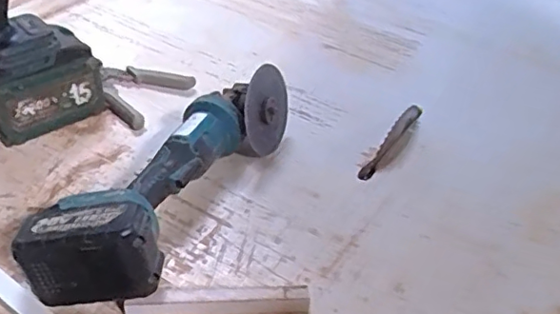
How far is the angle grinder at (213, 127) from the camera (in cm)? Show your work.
Opposite edges: (29, 287), (287, 103)
Real size ~ 32.2 cm
Apparent size = sqrt((287 - 29)**2 + (287 - 103)**2) = 317 px
Focal length ~ 560 px
Distance = focal length * real size / apparent size = 560 * 32.2 / 317 = 56.9 cm
